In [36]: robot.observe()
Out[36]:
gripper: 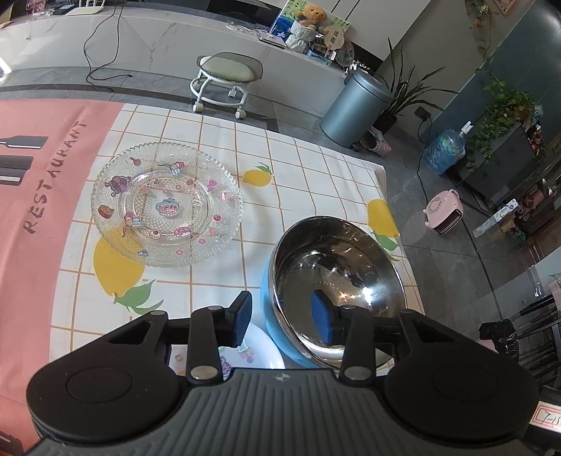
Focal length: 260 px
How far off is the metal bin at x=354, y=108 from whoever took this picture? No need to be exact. roughly 1.20 metres
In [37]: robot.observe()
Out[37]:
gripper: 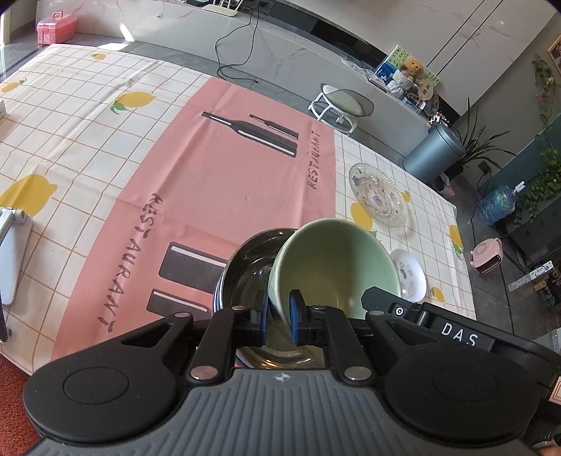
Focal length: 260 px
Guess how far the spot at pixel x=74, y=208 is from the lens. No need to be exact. roughly 0.23 metres
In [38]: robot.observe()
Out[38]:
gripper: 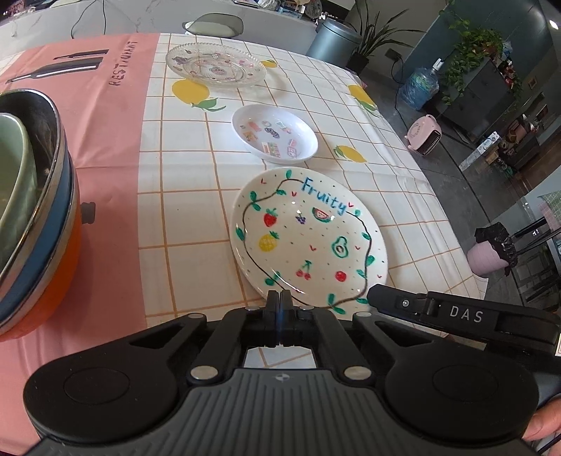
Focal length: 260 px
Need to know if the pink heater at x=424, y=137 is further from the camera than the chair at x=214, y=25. yes
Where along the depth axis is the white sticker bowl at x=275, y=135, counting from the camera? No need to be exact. roughly 0.28 metres
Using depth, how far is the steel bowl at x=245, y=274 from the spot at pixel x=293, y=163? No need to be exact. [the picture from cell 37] roughly 0.28 metres
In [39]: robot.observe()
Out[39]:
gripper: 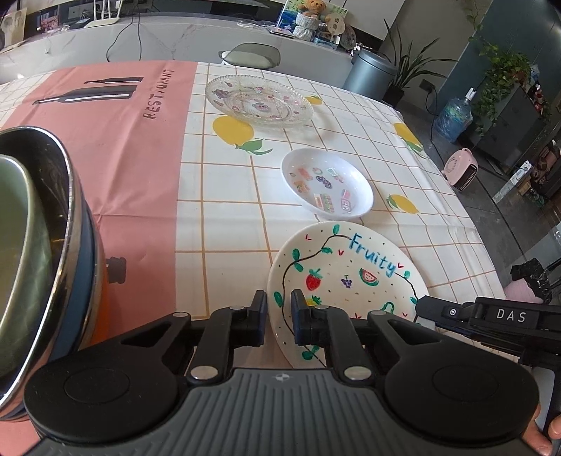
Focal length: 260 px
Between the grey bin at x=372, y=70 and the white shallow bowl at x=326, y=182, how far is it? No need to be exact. roughly 1.31 metres
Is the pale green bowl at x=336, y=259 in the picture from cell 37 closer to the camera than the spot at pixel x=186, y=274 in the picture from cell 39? no
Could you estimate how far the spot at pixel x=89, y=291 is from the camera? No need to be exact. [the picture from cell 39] roughly 0.07 metres
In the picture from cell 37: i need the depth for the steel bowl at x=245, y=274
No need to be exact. roughly 0.19 metres
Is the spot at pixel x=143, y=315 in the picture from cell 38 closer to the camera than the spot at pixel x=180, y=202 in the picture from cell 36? yes
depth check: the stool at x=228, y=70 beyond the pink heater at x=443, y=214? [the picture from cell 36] no
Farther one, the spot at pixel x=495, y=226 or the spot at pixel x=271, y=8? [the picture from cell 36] the spot at pixel x=495, y=226
